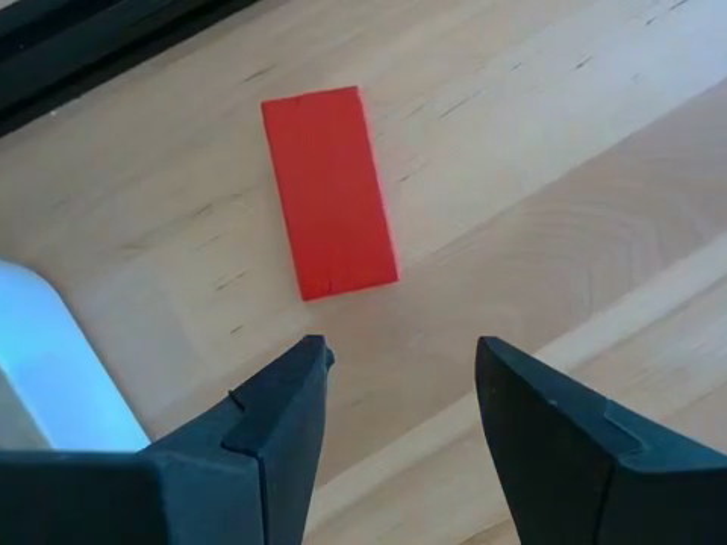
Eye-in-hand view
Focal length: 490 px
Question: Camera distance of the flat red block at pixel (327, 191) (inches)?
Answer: 5.8 in

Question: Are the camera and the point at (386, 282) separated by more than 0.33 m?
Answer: no

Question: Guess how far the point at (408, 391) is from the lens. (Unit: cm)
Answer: 16.2 cm

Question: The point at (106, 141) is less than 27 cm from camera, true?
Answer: yes

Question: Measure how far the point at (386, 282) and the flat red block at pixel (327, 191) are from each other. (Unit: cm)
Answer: 3.3 cm

